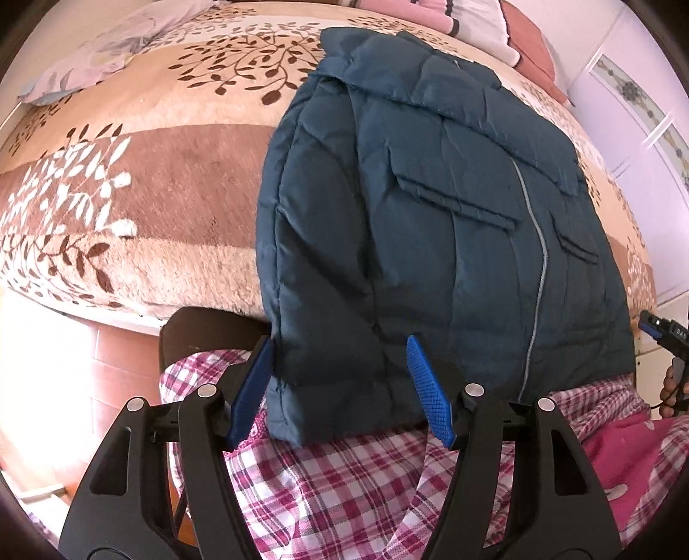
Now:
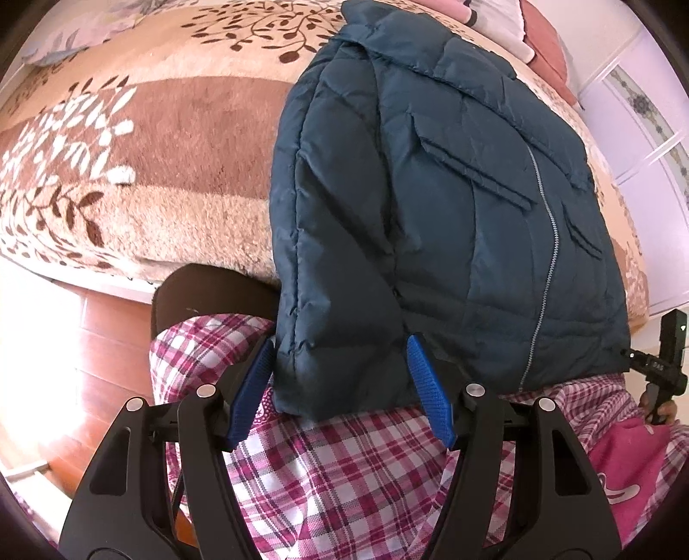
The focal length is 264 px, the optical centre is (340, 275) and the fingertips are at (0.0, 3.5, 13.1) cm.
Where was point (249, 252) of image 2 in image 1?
[244, 297]
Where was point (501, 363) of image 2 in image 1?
[490, 382]
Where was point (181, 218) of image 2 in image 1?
[181, 268]
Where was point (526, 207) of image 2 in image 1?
[509, 227]
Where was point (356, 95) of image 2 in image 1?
[333, 136]
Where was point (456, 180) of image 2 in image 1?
[434, 212]
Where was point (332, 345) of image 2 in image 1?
[315, 383]
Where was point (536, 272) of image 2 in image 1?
[523, 290]
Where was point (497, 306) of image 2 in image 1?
[482, 329]
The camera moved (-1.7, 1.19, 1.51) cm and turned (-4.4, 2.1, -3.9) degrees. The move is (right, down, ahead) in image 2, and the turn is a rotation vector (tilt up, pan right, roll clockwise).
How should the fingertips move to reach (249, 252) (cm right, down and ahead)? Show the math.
In image 1: (244, 297)
Lens distortion: too large to triangulate
Depth by eye: about 16.4 cm
Right of the camera: about -5.9 cm
Down from the camera: about -1.5 cm
From the fingertips = (right, down, depth) - fingertips = (-5.9, -1.5, 16.4) - (0.0, 3.5, 13.1) = (-5.9, -5.0, 3.3) cm
Would closing now pinch that exact spot? no
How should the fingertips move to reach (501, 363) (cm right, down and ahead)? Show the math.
In image 1: (490, 382)
Lens distortion: too large to triangulate
Depth by eye: about 17.3 cm
Right of the camera: about 12.8 cm
Down from the camera: about 7.0 cm
From the fingertips = (right, down, depth) - fingertips = (12.8, 7.0, 17.3) - (0.0, 3.5, 13.1) = (12.8, 3.5, 4.2) cm
Would closing now pinch that exact spot? no
